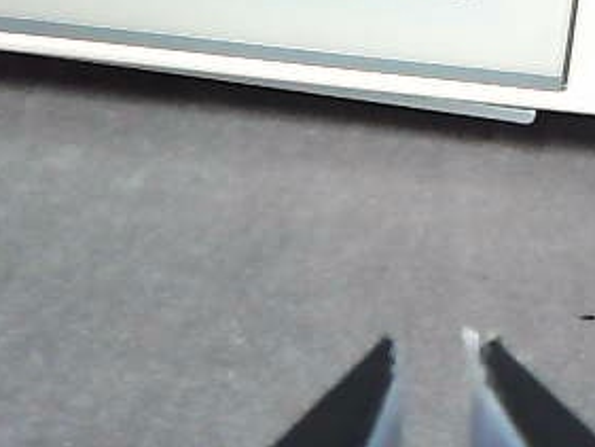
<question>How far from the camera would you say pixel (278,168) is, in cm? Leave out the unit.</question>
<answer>38.3</answer>
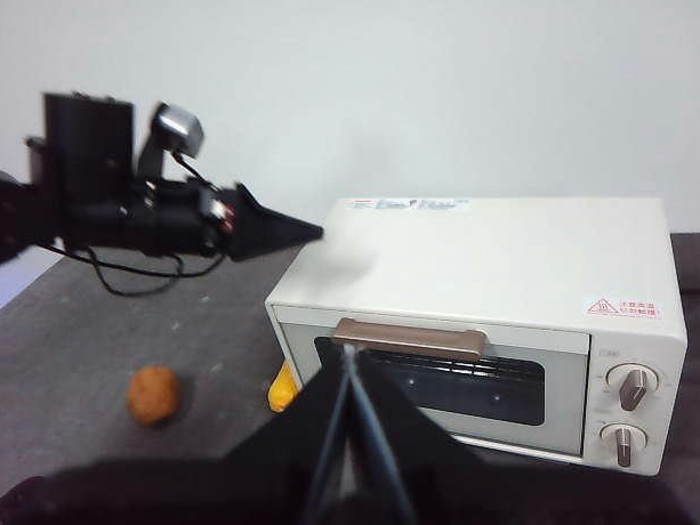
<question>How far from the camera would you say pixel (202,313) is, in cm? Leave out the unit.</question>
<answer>85.7</answer>
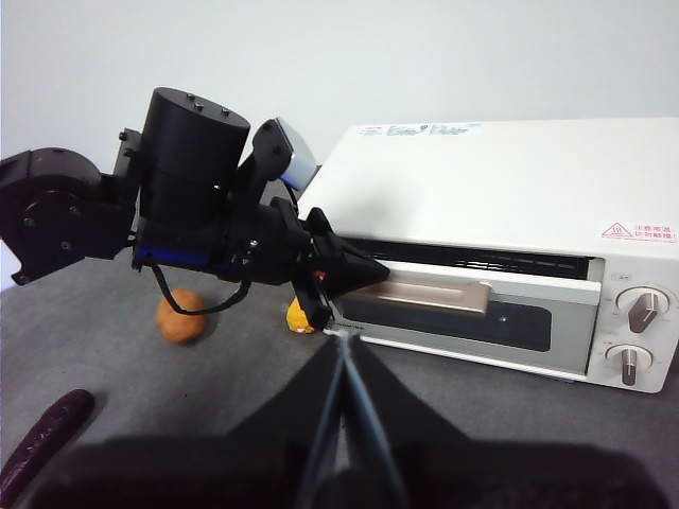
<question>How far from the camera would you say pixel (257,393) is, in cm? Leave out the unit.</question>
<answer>58.7</answer>
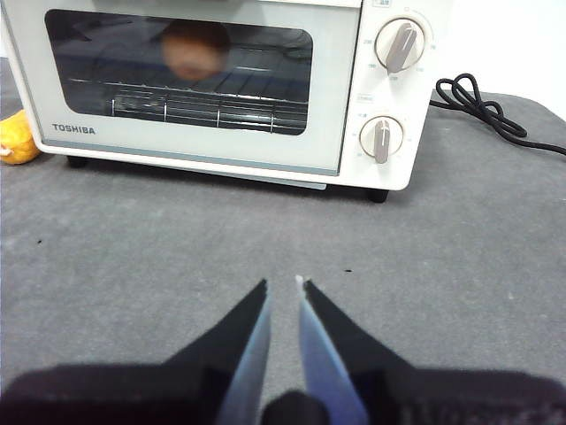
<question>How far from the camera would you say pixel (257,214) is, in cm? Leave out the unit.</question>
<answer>37.4</answer>
